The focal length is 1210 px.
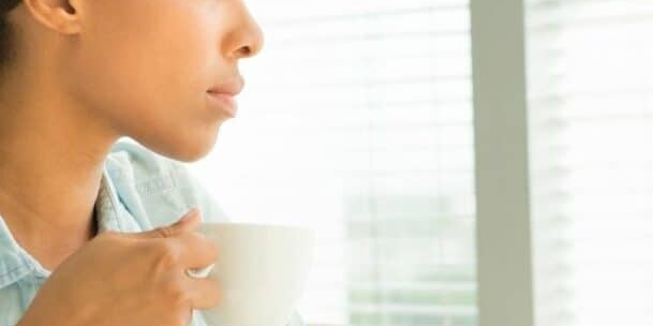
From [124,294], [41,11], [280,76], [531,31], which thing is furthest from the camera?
[280,76]

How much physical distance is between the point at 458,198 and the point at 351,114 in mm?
258

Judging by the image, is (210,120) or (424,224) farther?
(424,224)

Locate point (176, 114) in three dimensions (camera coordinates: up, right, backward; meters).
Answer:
(0.05, -0.14, -1.13)

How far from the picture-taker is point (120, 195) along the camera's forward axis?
4.34ft

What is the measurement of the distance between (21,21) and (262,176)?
3.63 ft

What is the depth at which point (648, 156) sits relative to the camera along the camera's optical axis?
1.91 meters

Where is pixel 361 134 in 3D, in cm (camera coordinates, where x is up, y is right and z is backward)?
(5, 6, -214)

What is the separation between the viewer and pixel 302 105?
2.21 metres

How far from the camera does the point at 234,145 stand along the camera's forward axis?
2.27m

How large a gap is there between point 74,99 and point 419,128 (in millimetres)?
987

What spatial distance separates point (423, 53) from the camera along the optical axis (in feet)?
6.80

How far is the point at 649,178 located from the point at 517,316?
0.31 metres

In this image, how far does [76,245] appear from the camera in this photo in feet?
4.08

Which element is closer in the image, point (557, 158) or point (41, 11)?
point (41, 11)

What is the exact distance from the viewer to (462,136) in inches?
79.9

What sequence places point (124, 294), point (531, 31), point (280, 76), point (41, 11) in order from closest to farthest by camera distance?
point (124, 294)
point (41, 11)
point (531, 31)
point (280, 76)

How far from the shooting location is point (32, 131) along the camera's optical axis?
1180 millimetres

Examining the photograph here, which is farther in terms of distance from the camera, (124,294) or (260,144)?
(260,144)

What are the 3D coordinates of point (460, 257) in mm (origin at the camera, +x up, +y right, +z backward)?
(-160, 226, -2039)

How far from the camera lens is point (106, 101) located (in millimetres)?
1149

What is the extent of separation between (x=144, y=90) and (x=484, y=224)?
89 cm

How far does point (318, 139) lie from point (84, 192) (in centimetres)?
99
